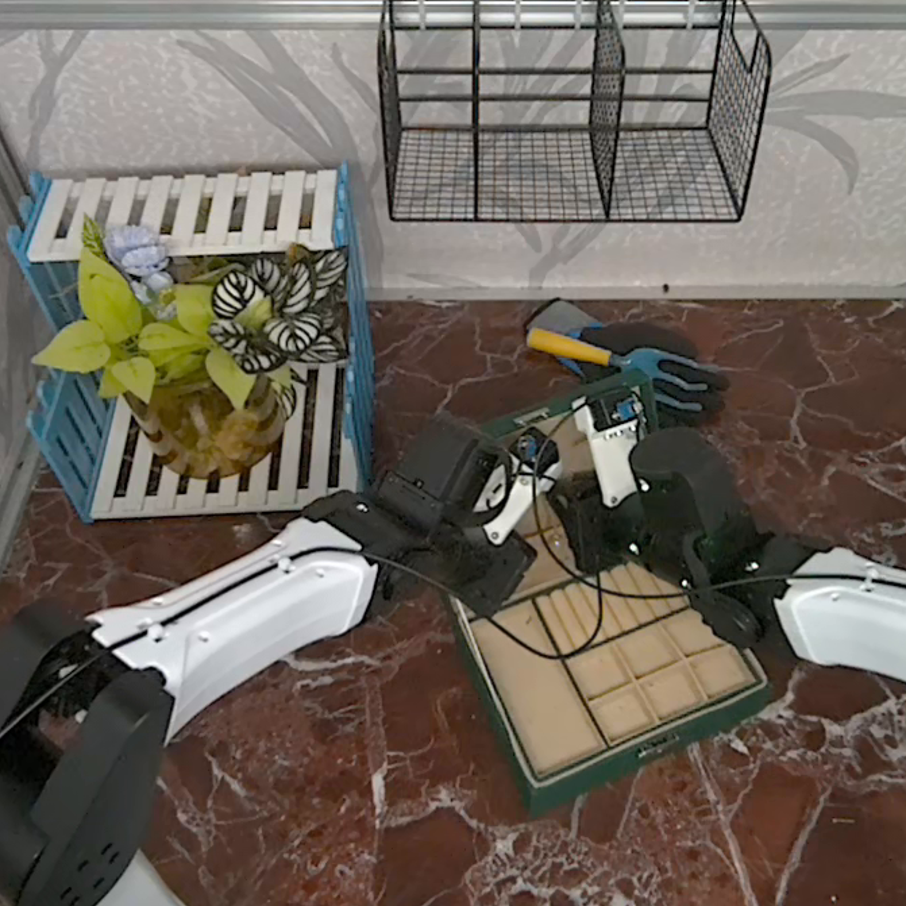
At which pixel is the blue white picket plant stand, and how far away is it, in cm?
(93, 442), 105.8 cm
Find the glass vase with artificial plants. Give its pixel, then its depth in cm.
(204, 357), 85.1 cm
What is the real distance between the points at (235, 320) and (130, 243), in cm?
12.4
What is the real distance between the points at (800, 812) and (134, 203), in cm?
80.6
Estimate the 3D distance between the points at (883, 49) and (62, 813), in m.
0.99
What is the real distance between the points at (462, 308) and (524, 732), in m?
0.55
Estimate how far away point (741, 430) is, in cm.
111.2
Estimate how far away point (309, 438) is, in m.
1.07
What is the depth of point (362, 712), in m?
0.90
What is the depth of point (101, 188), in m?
0.94
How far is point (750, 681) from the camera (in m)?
0.86
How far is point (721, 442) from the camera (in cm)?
109.4
